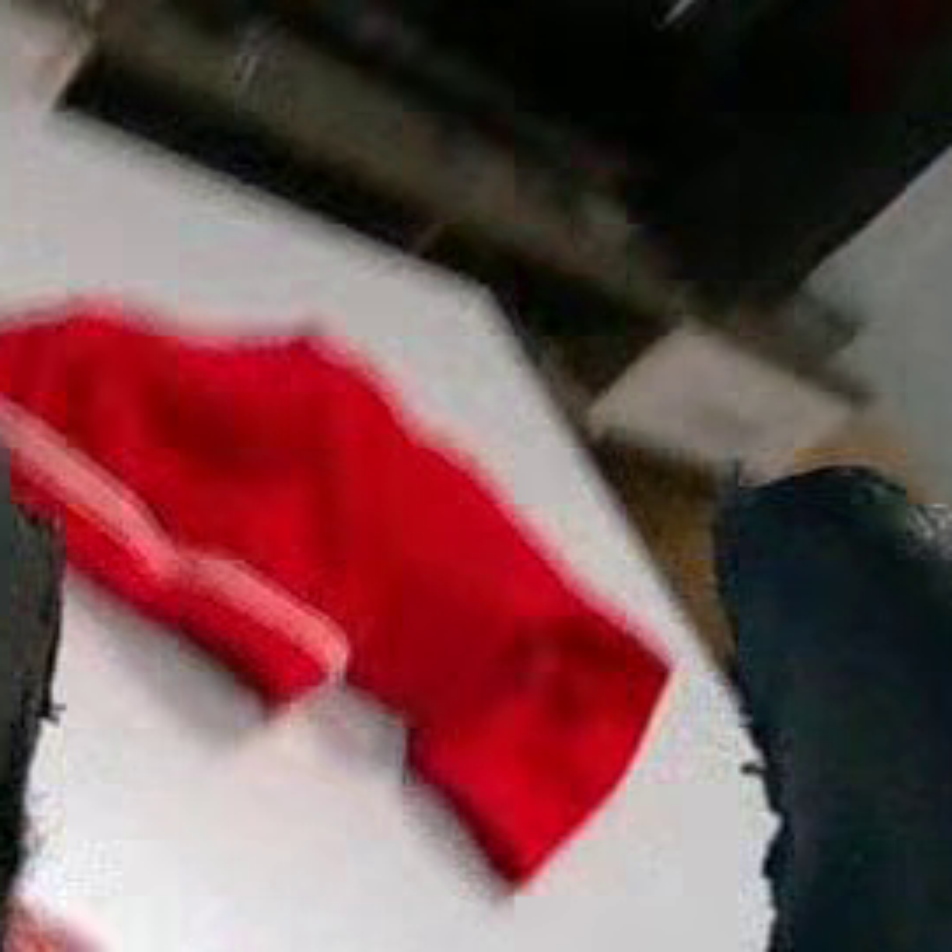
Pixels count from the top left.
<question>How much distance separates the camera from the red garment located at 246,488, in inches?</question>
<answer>25.5 in</answer>
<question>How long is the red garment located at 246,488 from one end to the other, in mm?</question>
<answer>378 mm</answer>
